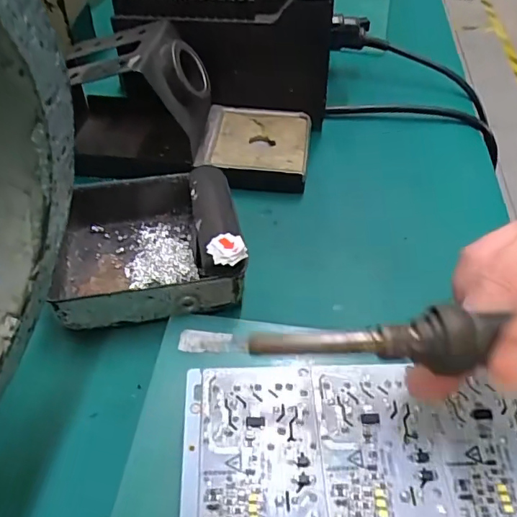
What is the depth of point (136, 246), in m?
0.23
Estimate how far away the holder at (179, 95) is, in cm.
30.4
